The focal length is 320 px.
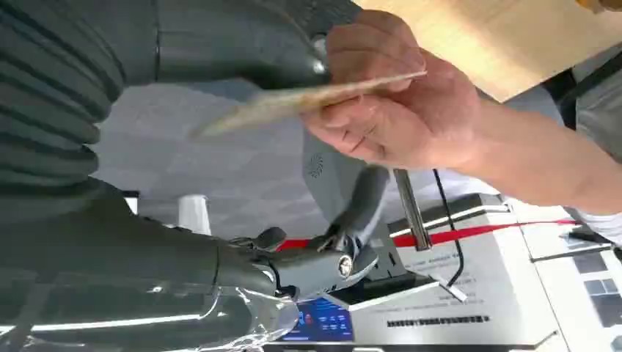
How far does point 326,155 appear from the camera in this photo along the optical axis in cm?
124.6

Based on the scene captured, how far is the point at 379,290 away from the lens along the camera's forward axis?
3.339 feet

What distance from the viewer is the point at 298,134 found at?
7.024ft

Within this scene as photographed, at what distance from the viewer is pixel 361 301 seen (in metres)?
0.95

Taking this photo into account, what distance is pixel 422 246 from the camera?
1.40 meters

